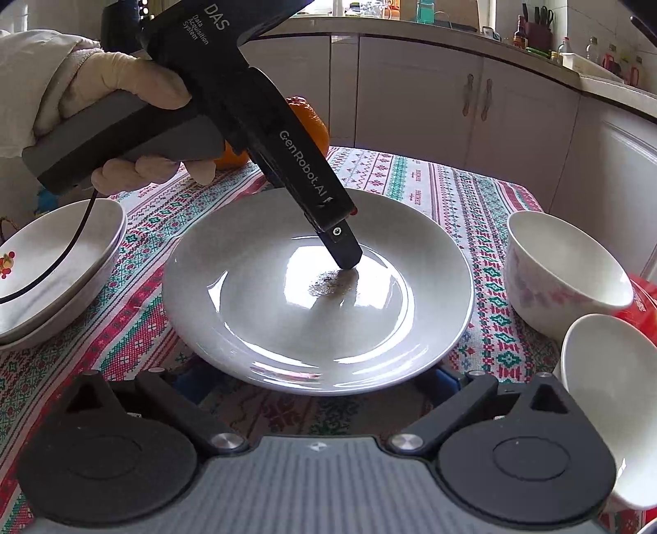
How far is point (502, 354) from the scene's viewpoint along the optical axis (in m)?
0.16

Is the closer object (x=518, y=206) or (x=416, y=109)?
(x=518, y=206)

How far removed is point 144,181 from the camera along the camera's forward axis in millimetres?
152

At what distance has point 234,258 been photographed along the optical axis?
7.26 inches

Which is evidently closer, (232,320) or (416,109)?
(232,320)

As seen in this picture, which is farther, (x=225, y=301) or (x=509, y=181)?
(x=509, y=181)

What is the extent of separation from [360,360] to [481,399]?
7.5 cm

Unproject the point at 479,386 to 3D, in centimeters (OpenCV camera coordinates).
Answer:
(4.8, 3.1, 7.9)

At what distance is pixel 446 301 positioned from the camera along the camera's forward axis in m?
0.15

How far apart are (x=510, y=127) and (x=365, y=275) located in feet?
3.13

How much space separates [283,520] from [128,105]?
184 millimetres

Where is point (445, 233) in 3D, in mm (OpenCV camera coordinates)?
(76, -30, 171)

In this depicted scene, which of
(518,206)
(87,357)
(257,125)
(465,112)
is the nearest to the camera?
(257,125)

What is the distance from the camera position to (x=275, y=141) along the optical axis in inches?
4.69

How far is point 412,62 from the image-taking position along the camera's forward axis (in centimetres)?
71.1

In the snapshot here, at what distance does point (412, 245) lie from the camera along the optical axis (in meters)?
0.18

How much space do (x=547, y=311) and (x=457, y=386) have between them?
0.10 metres

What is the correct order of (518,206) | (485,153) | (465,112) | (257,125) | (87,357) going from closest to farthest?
1. (257,125)
2. (87,357)
3. (518,206)
4. (465,112)
5. (485,153)

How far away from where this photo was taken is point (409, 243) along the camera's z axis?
0.18 m

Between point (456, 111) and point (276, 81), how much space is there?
585mm

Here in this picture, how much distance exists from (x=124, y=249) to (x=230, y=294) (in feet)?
0.48

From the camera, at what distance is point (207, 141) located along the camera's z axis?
6.00 inches

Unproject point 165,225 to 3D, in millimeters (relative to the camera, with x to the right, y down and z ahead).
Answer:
(-146, -54, 263)
